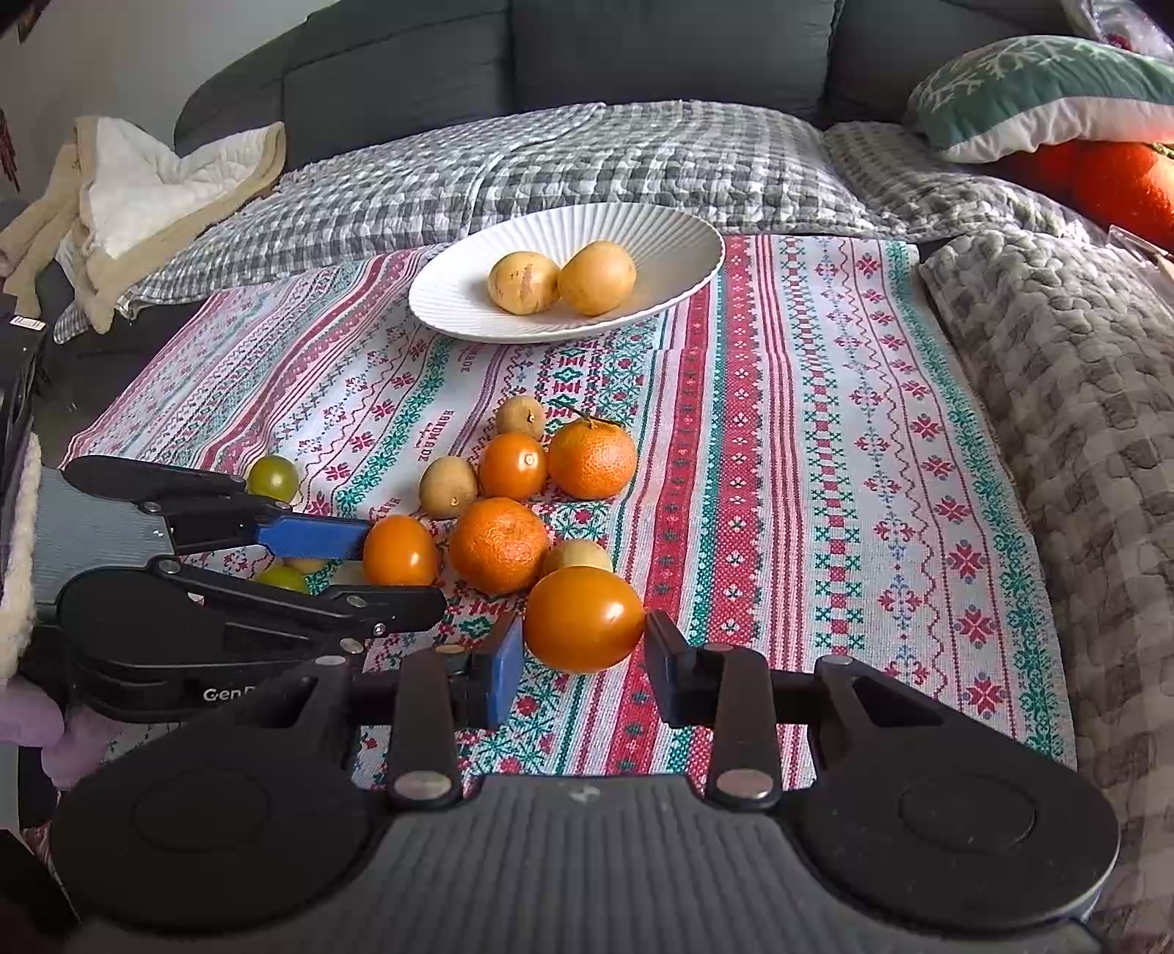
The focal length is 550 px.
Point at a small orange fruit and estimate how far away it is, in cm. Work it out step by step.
Pixel: (499, 541)
Endpoints: (455, 525), (540, 567)
Apparent size = sqrt((540 - 455)**2 + (567 - 525)**2) = 95 px
True size ~ 3.6 cm
Distance from the camera = focal length * true size / apparent size = 550 * 3.6 / 95 = 20.8 cm
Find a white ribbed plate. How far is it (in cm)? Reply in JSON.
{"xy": [674, 249], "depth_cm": 34.7}
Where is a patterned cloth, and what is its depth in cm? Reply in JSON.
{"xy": [1012, 289], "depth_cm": 24.0}
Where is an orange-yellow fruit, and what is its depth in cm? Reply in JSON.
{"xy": [401, 555], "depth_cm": 20.8}
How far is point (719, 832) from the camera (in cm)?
4.8
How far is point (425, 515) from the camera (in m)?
0.246
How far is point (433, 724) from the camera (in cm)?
6.9
